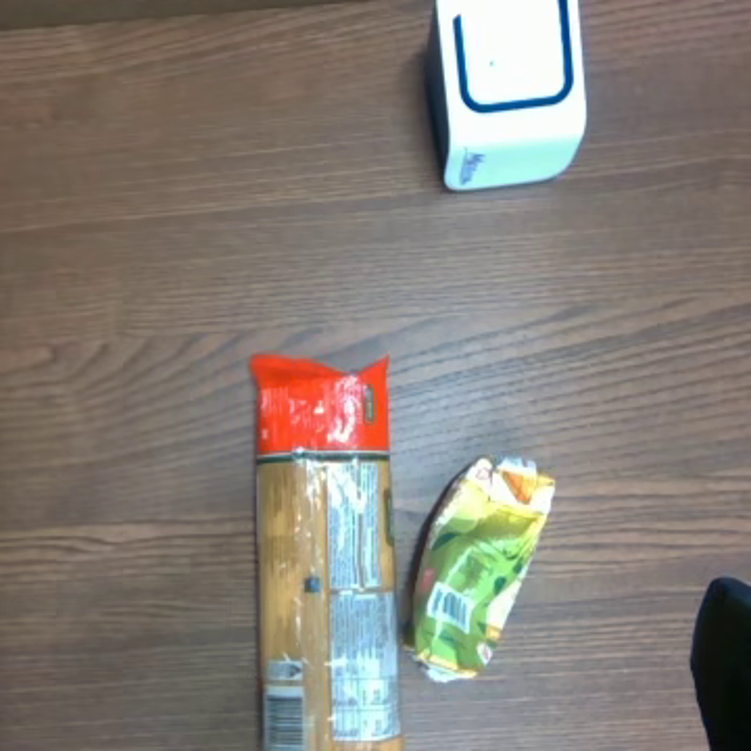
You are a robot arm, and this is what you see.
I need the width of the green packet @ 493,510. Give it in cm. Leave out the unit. 6.1
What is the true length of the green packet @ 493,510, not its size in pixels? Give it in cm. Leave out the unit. 13.5
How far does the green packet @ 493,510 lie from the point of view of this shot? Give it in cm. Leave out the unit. 40.7
